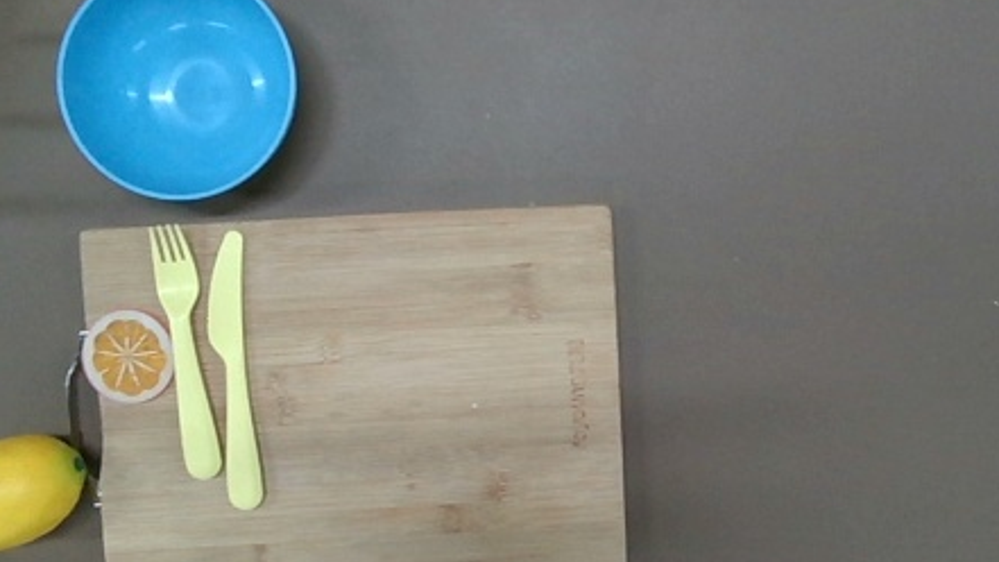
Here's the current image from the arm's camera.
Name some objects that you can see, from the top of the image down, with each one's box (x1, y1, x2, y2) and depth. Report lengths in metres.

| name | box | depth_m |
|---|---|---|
| yellow fork | [150, 224, 222, 478] | 0.535 |
| yellow knife | [206, 231, 265, 510] | 0.547 |
| orange slice | [82, 310, 172, 403] | 0.537 |

